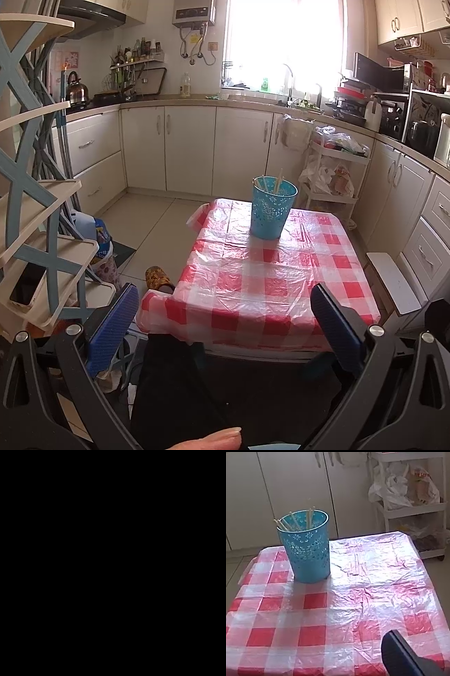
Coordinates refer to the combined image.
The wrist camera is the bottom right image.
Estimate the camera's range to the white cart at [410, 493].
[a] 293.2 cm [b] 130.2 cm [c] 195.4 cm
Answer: [b] 130.2 cm
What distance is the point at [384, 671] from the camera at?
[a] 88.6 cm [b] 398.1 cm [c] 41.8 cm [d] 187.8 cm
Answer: [c] 41.8 cm
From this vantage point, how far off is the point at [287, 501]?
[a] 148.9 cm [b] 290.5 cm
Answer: [a] 148.9 cm
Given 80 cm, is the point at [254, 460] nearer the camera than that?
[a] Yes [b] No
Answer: [b] No
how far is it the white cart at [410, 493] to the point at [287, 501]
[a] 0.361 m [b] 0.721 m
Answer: [b] 0.721 m
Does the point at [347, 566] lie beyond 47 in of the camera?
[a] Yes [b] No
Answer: [b] No
